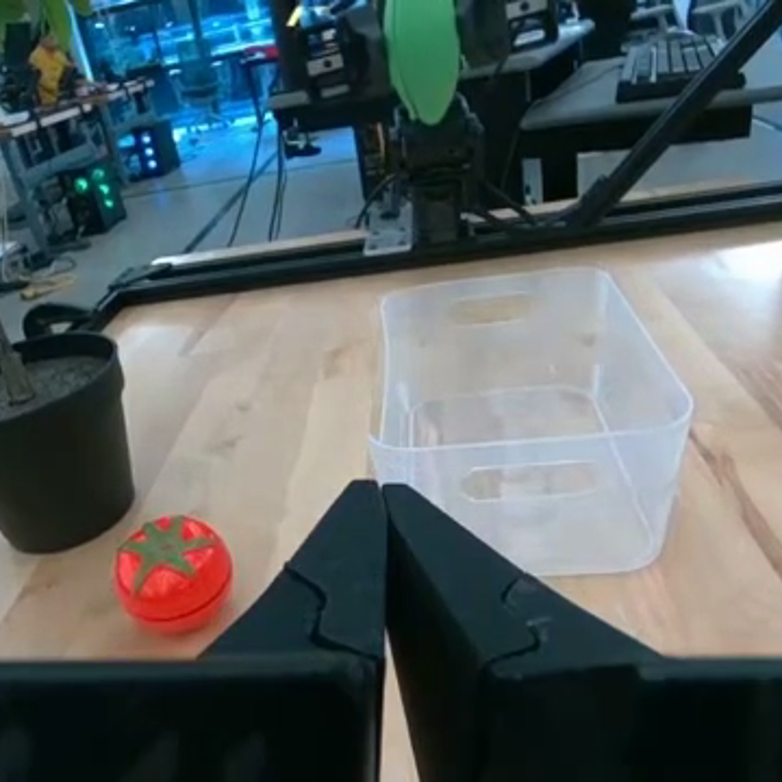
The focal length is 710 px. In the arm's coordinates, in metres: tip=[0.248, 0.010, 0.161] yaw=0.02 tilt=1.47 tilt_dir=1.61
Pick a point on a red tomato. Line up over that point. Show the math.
Red tomato: pixel (174, 557)
Where the gripper would land: below the image
Error right in the image ≈ -0.104 m
Error up in the image ≈ 0.170 m
Image right, in the arm's axes = (cos(yaw), sin(yaw)) = (cos(0.02), sin(0.02)) = (1.000, 0.020)
Image up, in the arm's axes = (-sin(yaw), cos(yaw)) = (-0.020, 1.000)
Move = error right × image right + error up × image up = -0.104 × (1.000, 0.020) + 0.170 × (-0.020, 1.000) = (-0.107, 0.168) m
New position = tip + move = (0.248, 0.010) + (-0.107, 0.168) = (0.141, 0.178) m
Length of the move = √((-0.107)² + 0.168²) = 0.199 m
Lined up already (within 0.02 m)? 0.199 ≥ 0.02, so no
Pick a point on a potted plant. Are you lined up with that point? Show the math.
Potted plant: pixel (16, 415)
Where the gripper would land: below the image
Error right in the image ≈ -0.181 m
Error up in the image ≈ 0.224 m
Image right, in the arm's axes = (cos(yaw), sin(yaw)) = (cos(0.02), sin(0.02)) = (1.000, 0.020)
Image up, in the arm's axes = (-sin(yaw), cos(yaw)) = (-0.020, 1.000)
Move = error right × image right + error up × image up = -0.181 × (1.000, 0.020) + 0.224 × (-0.020, 1.000) = (-0.185, 0.220) m
New position = tip + move = (0.248, 0.010) + (-0.185, 0.220) = (0.063, 0.230) m
Length of the move = √((-0.185)² + 0.220²) = 0.287 m
Lined up (within 0.02 m)? 0.287 ≥ 0.02, so no
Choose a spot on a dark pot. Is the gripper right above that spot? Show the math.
Dark pot: pixel (40, 463)
Where the gripper would land: below the image
Error right in the image ≈ -0.182 m
Error up in the image ≈ 0.231 m
Image right, in the arm's axes = (cos(yaw), sin(yaw)) = (cos(0.02), sin(0.02)) = (1.000, 0.020)
Image up, in the arm's axes = (-sin(yaw), cos(yaw)) = (-0.020, 1.000)
Move = error right × image right + error up × image up = -0.182 × (1.000, 0.020) + 0.231 × (-0.020, 1.000) = (-0.187, 0.227) m
New position = tip + move = (0.248, 0.010) + (-0.187, 0.227) = (0.061, 0.237) m
Length of the move = √((-0.187)² + 0.227²) = 0.294 m
Lined up (within 0.02 m)? 0.294 ≥ 0.02, so no
